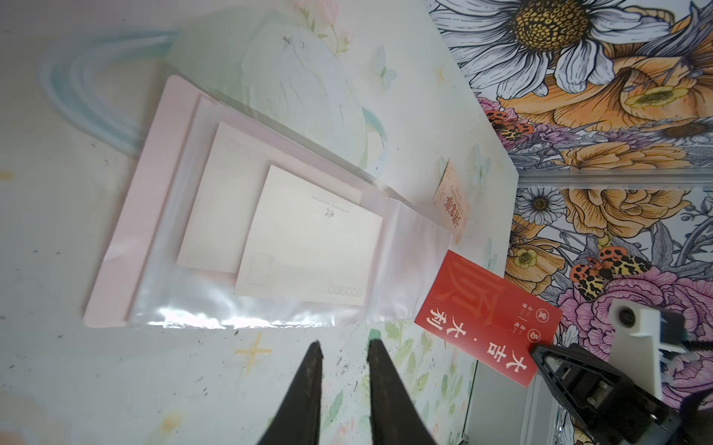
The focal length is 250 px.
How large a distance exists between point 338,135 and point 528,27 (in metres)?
0.335

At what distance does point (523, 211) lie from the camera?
82.1cm

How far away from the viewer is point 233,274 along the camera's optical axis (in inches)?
7.24

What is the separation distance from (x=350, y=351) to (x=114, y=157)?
0.272 m

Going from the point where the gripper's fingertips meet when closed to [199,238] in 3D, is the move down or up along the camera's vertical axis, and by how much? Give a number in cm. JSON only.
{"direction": "up", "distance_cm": 3.6}

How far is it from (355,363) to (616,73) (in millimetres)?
567

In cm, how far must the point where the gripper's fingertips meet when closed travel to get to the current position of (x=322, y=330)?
17.9

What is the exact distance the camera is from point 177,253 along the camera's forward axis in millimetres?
161

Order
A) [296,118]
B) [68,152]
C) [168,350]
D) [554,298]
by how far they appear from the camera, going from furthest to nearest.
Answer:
[554,298]
[296,118]
[168,350]
[68,152]

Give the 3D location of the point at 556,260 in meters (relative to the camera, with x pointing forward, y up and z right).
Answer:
(0.735, -0.126, 0.611)

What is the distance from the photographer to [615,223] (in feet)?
2.201

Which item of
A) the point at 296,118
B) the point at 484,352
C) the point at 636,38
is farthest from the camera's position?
the point at 636,38

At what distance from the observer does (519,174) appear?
0.818m

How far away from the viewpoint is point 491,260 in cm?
66.7

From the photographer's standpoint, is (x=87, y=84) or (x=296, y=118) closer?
(x=87, y=84)

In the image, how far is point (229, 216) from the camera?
179 millimetres

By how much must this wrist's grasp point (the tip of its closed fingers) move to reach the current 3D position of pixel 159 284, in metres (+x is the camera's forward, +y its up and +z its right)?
(0.061, 0.010, -0.118)

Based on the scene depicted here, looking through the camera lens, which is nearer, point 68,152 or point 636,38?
point 68,152

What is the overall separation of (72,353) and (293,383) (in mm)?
148

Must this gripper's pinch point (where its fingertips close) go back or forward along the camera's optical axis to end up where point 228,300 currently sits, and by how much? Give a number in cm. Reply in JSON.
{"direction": "forward", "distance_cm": 9.0}

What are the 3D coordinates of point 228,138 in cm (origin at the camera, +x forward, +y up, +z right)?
(17.7, 5.1, -8.5)

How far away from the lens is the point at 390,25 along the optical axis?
0.990ft

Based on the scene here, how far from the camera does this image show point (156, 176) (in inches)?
5.94

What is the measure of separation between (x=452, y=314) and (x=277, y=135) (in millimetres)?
267

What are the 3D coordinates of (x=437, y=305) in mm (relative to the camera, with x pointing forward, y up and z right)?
(299, -101, 106)

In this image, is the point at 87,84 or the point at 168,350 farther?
the point at 168,350

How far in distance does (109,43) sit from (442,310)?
35.1 cm
